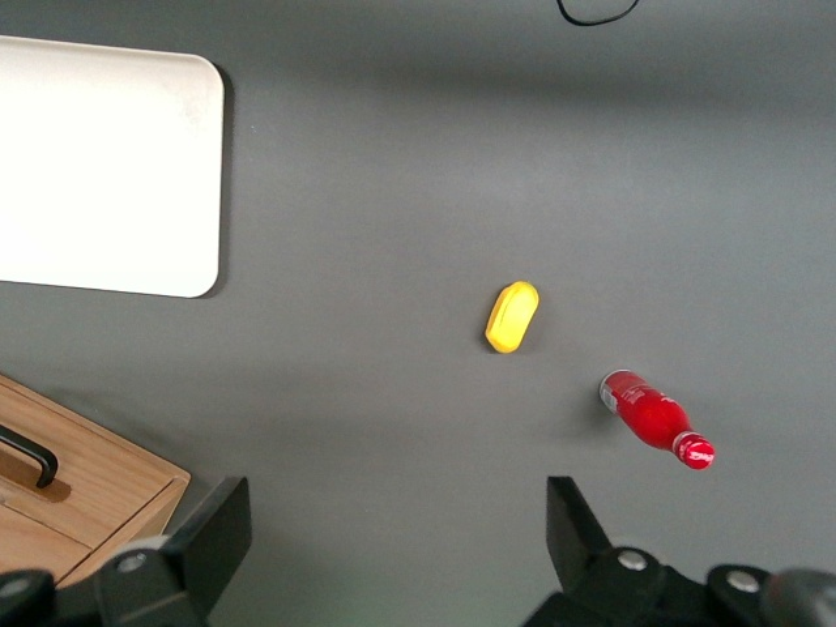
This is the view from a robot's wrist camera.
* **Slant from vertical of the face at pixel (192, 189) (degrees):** 90°
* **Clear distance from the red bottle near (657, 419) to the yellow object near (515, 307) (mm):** 115 millimeters
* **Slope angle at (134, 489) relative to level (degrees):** 89°
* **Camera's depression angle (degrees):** 82°
